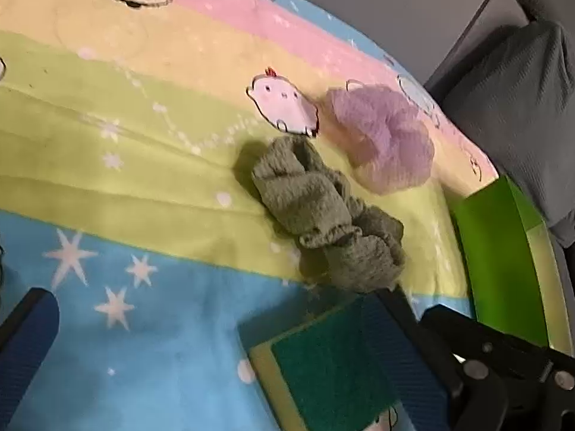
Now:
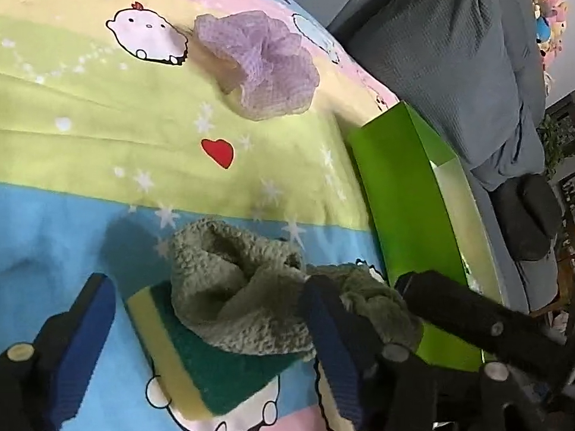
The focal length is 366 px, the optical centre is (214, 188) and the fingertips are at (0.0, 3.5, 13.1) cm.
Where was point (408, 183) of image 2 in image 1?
[505, 253]
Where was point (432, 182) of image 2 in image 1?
[527, 252]
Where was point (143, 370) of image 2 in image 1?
[275, 425]
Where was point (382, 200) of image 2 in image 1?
[480, 268]
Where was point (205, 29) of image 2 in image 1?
[339, 104]
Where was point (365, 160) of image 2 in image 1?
[468, 230]
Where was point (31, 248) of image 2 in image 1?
[197, 320]
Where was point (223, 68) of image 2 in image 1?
[351, 141]
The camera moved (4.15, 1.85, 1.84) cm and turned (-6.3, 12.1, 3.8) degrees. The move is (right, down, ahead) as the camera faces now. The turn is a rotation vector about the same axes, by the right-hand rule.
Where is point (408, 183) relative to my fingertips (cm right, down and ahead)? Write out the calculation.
In image 1: (505, 253)
Lens distortion: too large to triangulate
Estimated depth ≈ 29.1 cm
Right of the camera ≈ 17.1 cm
Down from the camera ≈ -0.4 cm
From the fingertips = (right, down, depth) − fingertips = (17.1, -0.4, 29.1) − (0.0, 3.5, 13.1) = (17.1, -3.9, 16.0) cm
Between the fingers? no
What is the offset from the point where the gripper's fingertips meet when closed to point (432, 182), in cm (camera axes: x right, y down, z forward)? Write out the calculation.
In image 1: (527, 252)
Lens distortion: too large to triangulate
Estimated depth ≈ 27.2 cm
Right of the camera ≈ 18.6 cm
Down from the camera ≈ -0.5 cm
From the fingertips = (right, down, depth) − fingertips = (18.6, -0.5, 27.2) − (0.0, 3.5, 13.1) = (18.6, -4.0, 14.1) cm
Between the fingers? no
